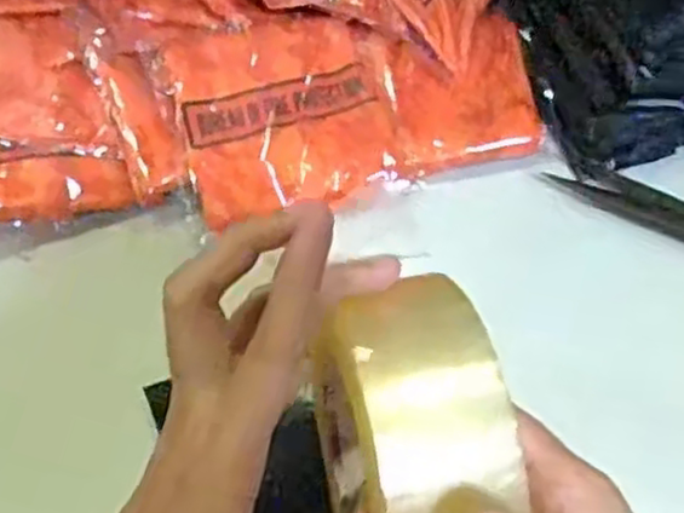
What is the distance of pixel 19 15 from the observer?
50.6 cm

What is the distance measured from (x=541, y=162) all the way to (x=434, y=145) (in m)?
0.064

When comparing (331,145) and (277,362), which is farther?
(331,145)

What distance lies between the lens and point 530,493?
27.8 centimetres

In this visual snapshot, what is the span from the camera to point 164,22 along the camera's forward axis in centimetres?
50.0

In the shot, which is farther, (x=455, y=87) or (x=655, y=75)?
(x=455, y=87)

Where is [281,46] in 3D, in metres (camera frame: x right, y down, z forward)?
(-0.037, -0.127, 0.514)

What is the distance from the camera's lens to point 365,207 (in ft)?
1.626

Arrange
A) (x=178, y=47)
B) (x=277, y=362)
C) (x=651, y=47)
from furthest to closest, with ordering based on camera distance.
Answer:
(x=178, y=47) > (x=651, y=47) > (x=277, y=362)

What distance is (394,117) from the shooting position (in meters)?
0.526

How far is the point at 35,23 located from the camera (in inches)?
19.89

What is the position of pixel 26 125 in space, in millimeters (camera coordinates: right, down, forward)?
(-180, -75, 479)

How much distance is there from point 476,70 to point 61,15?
0.836 ft

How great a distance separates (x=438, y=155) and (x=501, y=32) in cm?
10.5

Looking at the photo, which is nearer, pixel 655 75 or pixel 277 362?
pixel 277 362

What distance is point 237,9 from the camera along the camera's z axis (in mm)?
513

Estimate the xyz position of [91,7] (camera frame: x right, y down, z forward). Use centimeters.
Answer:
(-15.0, -14.9, 50.6)

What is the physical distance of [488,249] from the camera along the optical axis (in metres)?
0.499

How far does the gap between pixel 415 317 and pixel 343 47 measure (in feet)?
0.893

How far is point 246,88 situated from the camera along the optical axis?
1.621 ft

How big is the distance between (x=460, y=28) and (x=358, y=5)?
2.53 inches

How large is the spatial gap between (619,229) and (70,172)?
312 millimetres

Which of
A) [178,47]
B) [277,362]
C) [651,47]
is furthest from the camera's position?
[178,47]
